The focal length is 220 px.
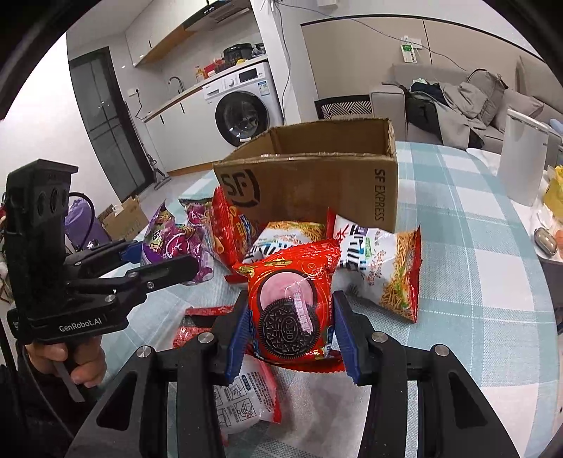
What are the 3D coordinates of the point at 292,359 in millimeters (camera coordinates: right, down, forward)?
(0, 54, 91)

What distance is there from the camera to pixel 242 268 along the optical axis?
0.356ft

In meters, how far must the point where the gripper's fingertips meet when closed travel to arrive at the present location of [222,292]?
0.12

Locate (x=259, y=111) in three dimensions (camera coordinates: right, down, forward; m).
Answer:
(-0.245, -0.989, 1.377)

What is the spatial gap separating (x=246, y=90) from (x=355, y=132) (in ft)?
4.88

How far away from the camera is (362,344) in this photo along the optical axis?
0.222ft

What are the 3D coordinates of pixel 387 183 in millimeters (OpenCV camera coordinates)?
(77, -49, 158)

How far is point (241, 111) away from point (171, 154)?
4.364 ft

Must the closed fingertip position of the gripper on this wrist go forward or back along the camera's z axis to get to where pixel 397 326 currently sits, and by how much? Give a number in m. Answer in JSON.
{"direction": "forward", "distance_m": 0.022}

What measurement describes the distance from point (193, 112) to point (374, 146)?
7.023 ft

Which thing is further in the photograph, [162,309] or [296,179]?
[162,309]

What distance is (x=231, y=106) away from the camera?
4.753 feet

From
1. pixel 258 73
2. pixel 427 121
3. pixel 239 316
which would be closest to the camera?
pixel 239 316

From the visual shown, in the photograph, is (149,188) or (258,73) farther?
(149,188)

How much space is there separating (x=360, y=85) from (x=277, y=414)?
7.030 ft

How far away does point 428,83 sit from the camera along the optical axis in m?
1.04

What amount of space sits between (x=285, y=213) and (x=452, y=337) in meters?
0.20

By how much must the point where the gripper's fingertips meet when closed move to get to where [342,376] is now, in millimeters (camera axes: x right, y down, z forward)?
(36, 60, 4)

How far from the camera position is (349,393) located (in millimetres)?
122

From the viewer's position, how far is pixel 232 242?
0.20 metres

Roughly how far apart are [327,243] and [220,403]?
0.13 m

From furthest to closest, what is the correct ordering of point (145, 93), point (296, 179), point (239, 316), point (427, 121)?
point (145, 93), point (427, 121), point (296, 179), point (239, 316)

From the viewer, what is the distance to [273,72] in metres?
1.17

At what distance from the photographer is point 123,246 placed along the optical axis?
0.16m

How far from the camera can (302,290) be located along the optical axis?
0.10 meters

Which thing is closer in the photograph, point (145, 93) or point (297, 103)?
point (297, 103)

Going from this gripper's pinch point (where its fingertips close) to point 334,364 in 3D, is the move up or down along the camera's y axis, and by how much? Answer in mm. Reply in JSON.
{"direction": "down", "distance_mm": 24}
